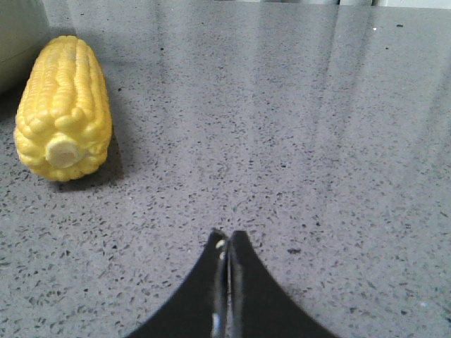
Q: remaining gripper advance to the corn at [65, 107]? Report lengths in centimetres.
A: The corn at [65, 107] is 7.6 cm ahead.
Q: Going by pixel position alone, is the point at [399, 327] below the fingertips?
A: Yes.
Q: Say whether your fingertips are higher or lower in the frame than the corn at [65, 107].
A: The fingertips are lower in the frame.
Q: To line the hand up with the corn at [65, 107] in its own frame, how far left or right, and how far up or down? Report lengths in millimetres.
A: Shift 81 mm to the left and 35 mm up.
